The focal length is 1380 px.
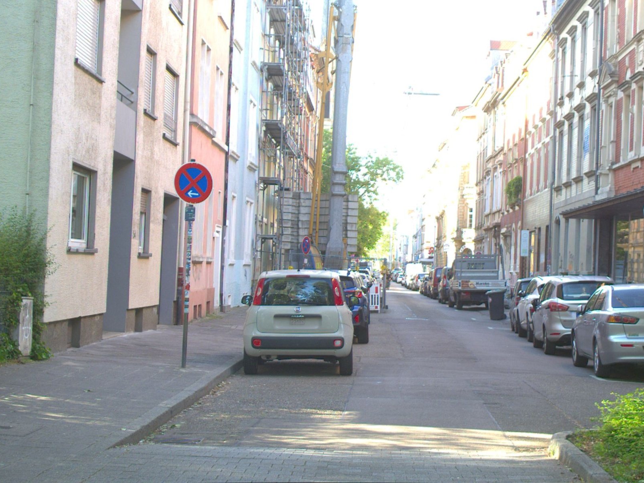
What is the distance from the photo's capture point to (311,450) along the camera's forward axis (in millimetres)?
12179

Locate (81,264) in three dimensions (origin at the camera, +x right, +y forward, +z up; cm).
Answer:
(-356, 2039, -33)

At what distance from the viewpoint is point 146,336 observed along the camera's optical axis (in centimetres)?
2576

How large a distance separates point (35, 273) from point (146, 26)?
8972 mm

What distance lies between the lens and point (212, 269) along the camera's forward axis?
114 ft

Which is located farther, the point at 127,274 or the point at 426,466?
the point at 127,274

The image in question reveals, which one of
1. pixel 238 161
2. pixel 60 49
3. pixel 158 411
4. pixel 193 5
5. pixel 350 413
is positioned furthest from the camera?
pixel 238 161

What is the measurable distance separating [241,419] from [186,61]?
17066 mm

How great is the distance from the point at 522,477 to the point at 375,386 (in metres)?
8.59

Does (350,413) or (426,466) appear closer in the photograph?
(426,466)

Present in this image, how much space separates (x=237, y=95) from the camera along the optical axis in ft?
131

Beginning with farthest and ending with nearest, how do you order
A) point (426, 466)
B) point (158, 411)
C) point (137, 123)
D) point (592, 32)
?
point (592, 32), point (137, 123), point (158, 411), point (426, 466)

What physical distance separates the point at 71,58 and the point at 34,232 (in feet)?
8.12

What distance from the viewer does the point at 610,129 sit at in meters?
46.9

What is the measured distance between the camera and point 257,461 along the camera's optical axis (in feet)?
35.0

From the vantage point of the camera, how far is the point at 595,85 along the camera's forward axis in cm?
5122

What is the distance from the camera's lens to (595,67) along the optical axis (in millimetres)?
51904

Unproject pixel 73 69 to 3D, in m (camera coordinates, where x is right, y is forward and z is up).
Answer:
(-3.51, 19.41, 2.41)

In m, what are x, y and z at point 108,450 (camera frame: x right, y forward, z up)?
(-1.69, 10.86, -1.64)

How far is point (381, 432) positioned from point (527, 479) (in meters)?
3.40

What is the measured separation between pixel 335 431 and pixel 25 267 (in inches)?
236

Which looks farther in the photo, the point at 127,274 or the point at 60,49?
the point at 127,274

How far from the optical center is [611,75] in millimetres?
47932
